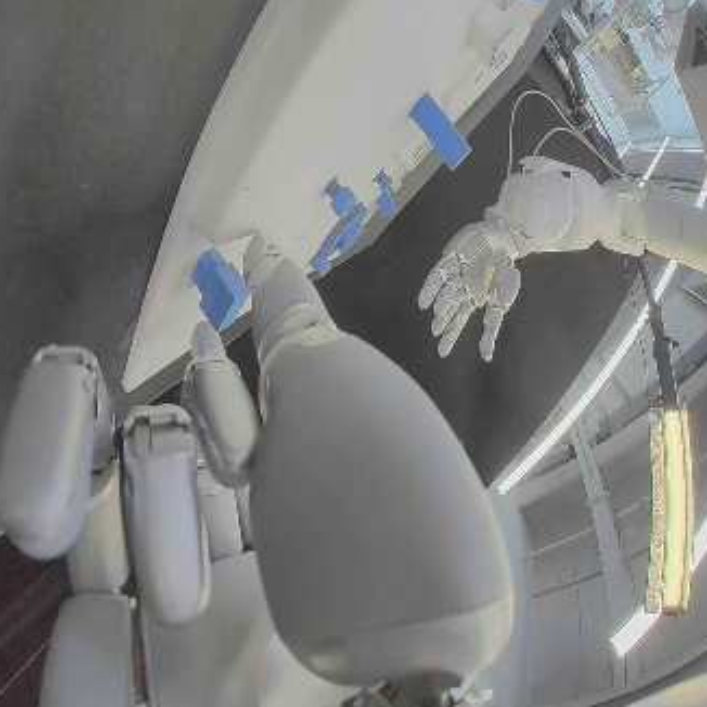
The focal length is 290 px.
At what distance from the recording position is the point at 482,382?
4.099ft

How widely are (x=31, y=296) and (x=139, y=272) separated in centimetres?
4.6

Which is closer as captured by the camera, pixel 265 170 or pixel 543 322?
pixel 265 170

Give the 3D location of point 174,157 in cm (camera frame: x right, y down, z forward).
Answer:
(-5.1, -4.9, 6.9)

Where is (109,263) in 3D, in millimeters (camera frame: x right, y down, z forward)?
(-80, -26, 74)

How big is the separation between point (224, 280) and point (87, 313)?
0.06 metres

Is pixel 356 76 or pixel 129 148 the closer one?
pixel 129 148

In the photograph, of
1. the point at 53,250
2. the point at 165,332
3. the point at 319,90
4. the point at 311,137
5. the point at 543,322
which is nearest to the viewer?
the point at 53,250

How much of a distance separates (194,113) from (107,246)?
4.3cm

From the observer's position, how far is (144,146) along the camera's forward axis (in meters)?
0.06

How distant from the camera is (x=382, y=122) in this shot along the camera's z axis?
0.14m

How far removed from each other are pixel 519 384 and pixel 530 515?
2240mm

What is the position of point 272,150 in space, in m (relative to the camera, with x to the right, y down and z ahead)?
(-0.023, -0.051, 0.081)

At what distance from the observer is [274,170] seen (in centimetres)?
9.2

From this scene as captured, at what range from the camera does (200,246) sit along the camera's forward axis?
0.11 m

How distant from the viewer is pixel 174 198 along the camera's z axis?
0.08 m

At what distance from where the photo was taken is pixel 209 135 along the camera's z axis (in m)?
0.07

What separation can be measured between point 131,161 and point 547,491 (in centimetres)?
354.8

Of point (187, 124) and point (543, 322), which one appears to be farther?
point (543, 322)

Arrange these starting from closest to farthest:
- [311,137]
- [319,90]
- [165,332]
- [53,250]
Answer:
[53,250] < [319,90] < [311,137] < [165,332]

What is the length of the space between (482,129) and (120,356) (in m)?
0.96

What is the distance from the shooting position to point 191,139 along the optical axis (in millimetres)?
71

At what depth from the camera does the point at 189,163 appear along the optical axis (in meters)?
0.08
